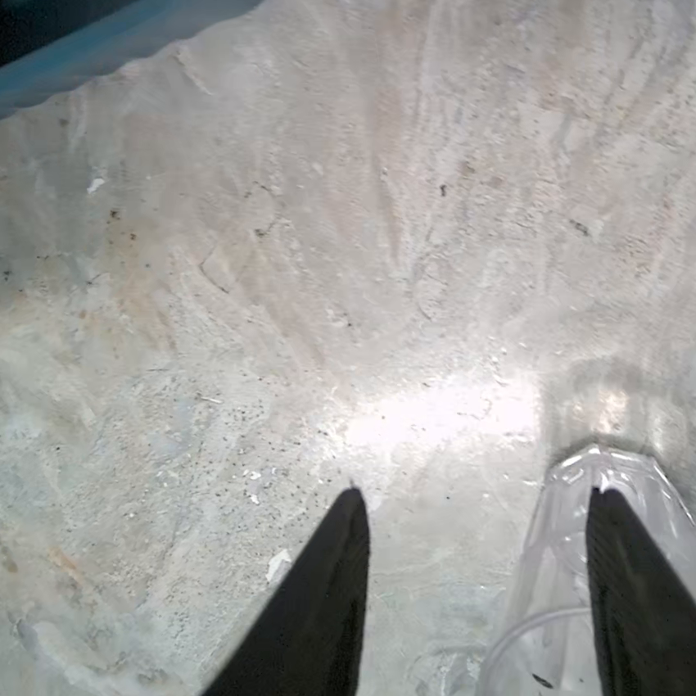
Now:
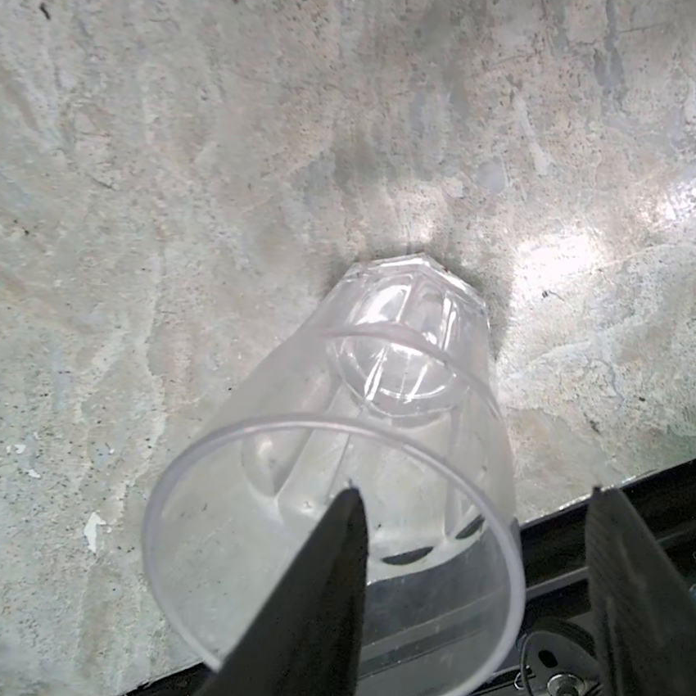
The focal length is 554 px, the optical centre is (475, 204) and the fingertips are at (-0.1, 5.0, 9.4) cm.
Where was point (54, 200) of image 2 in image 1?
[382, 311]
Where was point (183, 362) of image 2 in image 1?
[421, 463]
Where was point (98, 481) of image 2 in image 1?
[304, 525]
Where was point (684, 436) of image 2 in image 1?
out of view
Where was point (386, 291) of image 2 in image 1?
[611, 474]
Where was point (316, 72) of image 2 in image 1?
[624, 301]
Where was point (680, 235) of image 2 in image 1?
out of view
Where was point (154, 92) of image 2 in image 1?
[495, 269]
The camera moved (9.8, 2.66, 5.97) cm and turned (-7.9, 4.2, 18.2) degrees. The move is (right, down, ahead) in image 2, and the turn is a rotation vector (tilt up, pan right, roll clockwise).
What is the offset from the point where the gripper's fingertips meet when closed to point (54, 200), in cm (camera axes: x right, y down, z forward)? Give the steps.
In image 1: (382, 311)
Lens distortion: small
With the camera's turn undone = (382, 311) rotated by (7.9, -4.2, -18.2) degrees = (369, 265)
Parallax in x = 369 - 54 = 315 px
Pixels from centre = 369 - 475 = -106 px
Depth = (focal length * move right - pixels from centre * move ahead) / parallax = (554 * 9.8 - (-106) * 5.97) / 315 = (5429.2 - (-632.82)) / 315 = 6062.02 / 315 = 19.2 cm
Right of the camera = (x - centre x) * depth / focal length = (54 - 475) * 19.2 / 554 = -14.6 cm
Down from the camera = (y - centre y) * depth / focal length = (200 - 204) * 19.2 / 554 = -0.1 cm
Offset = (right, down, depth) - fingertips = (-14.6, -0.1, 19.2) - (-0.1, 5.0, 9.4) = (-14.5, -5.1, 9.8) cm
Between the fingers? no
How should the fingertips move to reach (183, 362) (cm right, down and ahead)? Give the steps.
In image 1: (421, 463)
Lens distortion: small
With the camera's turn undone = (421, 463) rotated by (7.9, -4.2, -18.2) degrees = (452, 387)
Parallax in x = 452 - 183 = 269 px
Pixels from centre = 452 - 475 = -23 px
Depth = (focal length * move right - pixels from centre * move ahead) / parallax = (554 * 9.8 - (-23) * 5.97) / 269 = (5429.2 - (-137.31)) / 269 = 5566.51 / 269 = 20.7 cm
Right of the camera: about -11.0 cm
Down from the camera: about 5.5 cm
Offset = (right, down, depth) - fingertips = (-11.0, 5.5, 20.7) - (-0.1, 5.0, 9.4) = (-10.9, 0.5, 11.3) cm
Between the fingers? no
